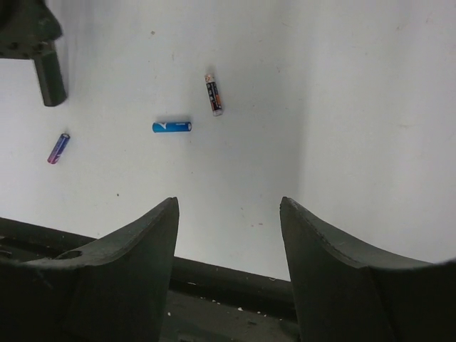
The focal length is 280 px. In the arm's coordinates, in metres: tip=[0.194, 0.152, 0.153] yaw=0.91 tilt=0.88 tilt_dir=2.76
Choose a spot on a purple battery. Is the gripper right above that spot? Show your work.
Purple battery: at (64, 139)
Spot straight below the gripper: (275, 182)
Gap right in the picture: about -0.260 m
Gap up in the picture: about 0.050 m
Picture right, in the arm's axes = (cos(yaw), sin(yaw)) = (cos(0.91), sin(0.91)) = (0.614, 0.790)
Picture up, in the arm's axes = (-sin(yaw), cos(yaw)) = (-0.790, 0.614)
Move = gap right * picture right + gap up * picture up = -0.260 * (0.614, 0.790) + 0.050 * (-0.790, 0.614) = (-0.199, -0.175) m
Target = tip + move = (0.194, 0.152) + (-0.199, -0.175) = (-0.005, -0.023) m
Length of the move = sqrt((-0.199)^2 + (-0.175)^2) = 0.265 m
Lined up (within 0.02 m)? 0.265 >= 0.02, so no
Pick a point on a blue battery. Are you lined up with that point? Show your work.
Blue battery: at (159, 127)
Spot straight below the gripper: (275, 182)
Gap right in the picture: about -0.122 m
Gap up in the picture: about 0.058 m
Picture right, in the arm's axes = (cos(yaw), sin(yaw)) = (cos(0.91), sin(0.91)) = (0.614, 0.790)
Picture up, in the arm's axes = (-sin(yaw), cos(yaw)) = (-0.790, 0.614)
Move = gap right * picture right + gap up * picture up = -0.122 * (0.614, 0.790) + 0.058 * (-0.790, 0.614) = (-0.121, -0.061) m
Target = tip + move = (0.194, 0.152) + (-0.121, -0.061) = (0.073, 0.091) m
Length of the move = sqrt((-0.121)^2 + (-0.061)^2) = 0.136 m
Lined up (within 0.02 m)? 0.136 >= 0.02, so no
